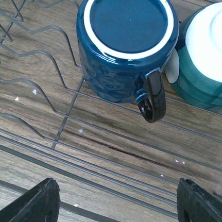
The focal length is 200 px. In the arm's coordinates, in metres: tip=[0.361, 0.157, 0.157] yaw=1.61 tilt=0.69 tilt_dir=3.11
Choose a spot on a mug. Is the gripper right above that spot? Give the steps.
Mug: pixel (126, 40)
Going straight down, the gripper lands at: (111, 178)
Gap right in the image ≈ 0.008 m
Gap up in the image ≈ 0.105 m
Image right, in the arm's axes = (cos(yaw), sin(yaw)) = (cos(1.61), sin(1.61)) = (-0.039, 0.999)
Image up, in the arm's axes = (-sin(yaw), cos(yaw)) = (-0.999, -0.039)
Move = gap right × image right + gap up × image up = 0.008 × (-0.039, 0.999) + 0.105 × (-0.999, -0.039) = (-0.105, 0.004) m
Goal = tip + move = (0.361, 0.157) + (-0.105, 0.004) = (0.256, 0.161) m
Length of the move = √((-0.105)² + 0.004²) = 0.105 m
Lined up (within 0.02 m)? 0.105 ≥ 0.02, so no
